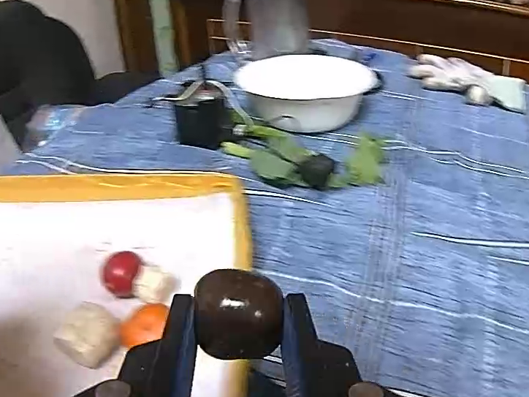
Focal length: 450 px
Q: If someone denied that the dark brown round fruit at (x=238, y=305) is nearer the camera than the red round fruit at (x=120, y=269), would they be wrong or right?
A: Wrong
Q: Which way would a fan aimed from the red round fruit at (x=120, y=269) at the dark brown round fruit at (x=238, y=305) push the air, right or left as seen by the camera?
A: Right
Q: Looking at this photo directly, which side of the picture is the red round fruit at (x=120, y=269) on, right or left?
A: Left
